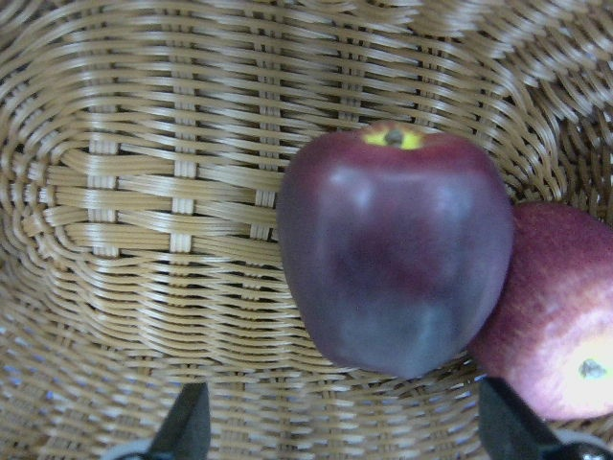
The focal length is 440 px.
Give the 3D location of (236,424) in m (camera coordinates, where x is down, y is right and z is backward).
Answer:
(0.091, -0.035, -0.205)

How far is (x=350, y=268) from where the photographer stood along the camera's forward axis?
0.461 ft

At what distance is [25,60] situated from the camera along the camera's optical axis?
160 mm

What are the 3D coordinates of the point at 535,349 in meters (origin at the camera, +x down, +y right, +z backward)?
(0.043, 0.078, -0.154)

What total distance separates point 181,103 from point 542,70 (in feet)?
0.463

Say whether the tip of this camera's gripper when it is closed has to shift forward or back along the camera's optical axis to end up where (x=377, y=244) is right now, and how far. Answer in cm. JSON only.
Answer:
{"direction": "back", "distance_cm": 2.2}

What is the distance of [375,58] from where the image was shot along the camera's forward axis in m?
0.170

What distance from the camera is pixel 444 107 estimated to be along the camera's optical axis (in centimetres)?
18.0

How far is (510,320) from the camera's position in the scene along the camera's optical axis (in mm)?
159

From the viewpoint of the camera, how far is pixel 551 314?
0.499 ft

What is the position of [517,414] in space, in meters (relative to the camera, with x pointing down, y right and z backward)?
(0.051, 0.056, -0.120)

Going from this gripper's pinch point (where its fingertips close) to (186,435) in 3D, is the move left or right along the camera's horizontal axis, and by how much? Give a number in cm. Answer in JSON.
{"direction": "left", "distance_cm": 4.5}

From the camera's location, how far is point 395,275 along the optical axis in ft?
0.460

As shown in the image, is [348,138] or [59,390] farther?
[59,390]

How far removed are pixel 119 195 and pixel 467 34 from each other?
0.152m

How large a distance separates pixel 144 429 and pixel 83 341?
0.050 m

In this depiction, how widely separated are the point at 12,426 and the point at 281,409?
0.112m

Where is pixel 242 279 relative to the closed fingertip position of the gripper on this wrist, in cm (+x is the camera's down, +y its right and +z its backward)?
(-3.7, -4.2, -3.9)

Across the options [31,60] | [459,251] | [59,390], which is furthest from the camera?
[59,390]

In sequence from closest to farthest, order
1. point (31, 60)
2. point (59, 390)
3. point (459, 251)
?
point (459, 251) < point (31, 60) < point (59, 390)

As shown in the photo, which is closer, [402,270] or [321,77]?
[402,270]

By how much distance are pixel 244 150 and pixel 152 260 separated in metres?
0.063

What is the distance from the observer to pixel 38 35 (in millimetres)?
156

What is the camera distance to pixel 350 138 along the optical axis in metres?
0.145

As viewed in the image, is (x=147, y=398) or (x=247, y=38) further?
(x=147, y=398)

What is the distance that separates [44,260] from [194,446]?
118 mm

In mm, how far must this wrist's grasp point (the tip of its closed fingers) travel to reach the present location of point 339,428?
64
